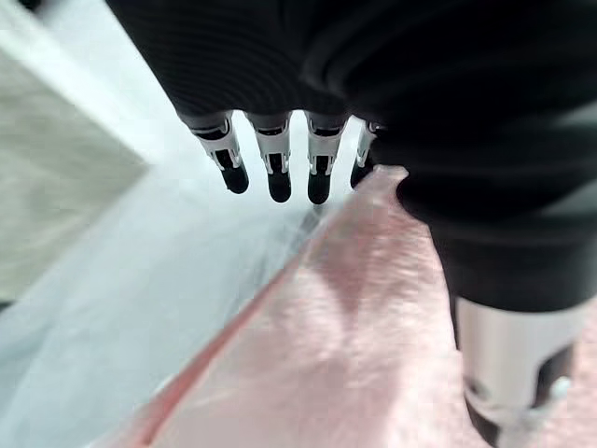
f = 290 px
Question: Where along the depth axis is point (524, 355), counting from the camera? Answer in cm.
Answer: It's 6.8 centimeters away.

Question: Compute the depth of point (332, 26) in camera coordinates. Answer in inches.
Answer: I'd say 1.9 inches.

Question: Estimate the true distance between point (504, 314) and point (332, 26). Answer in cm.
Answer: roughly 6.6 centimeters

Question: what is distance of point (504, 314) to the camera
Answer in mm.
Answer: It's about 63 millimeters away.

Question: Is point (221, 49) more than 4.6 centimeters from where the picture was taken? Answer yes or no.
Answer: yes

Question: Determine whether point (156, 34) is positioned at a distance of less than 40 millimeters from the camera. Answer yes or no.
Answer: no

